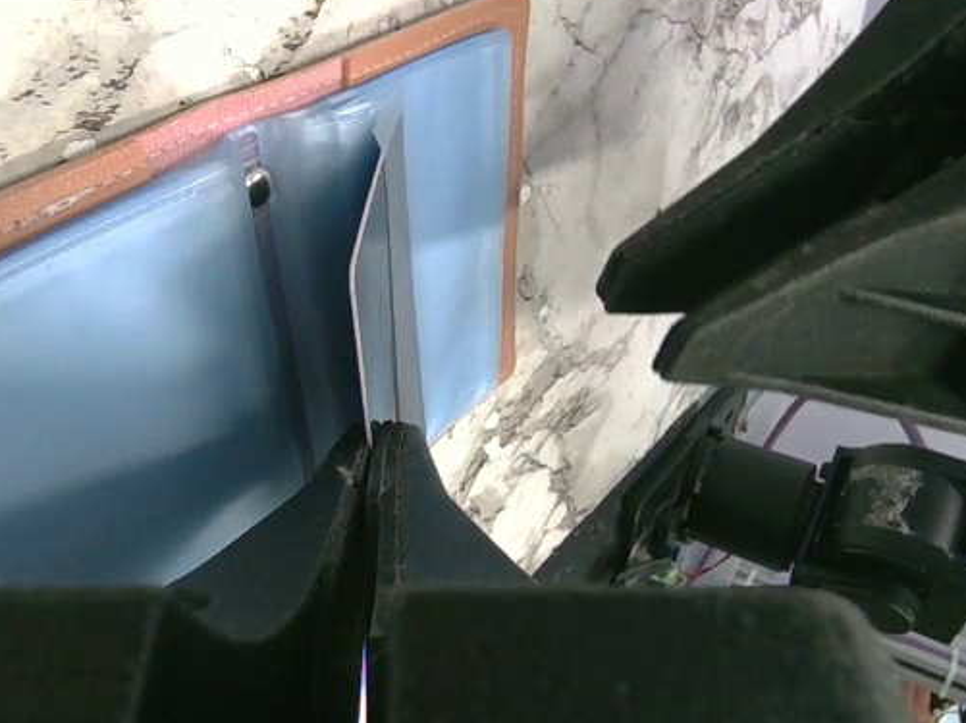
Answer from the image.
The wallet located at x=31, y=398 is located 6 centimetres from the end effector's fingertips.
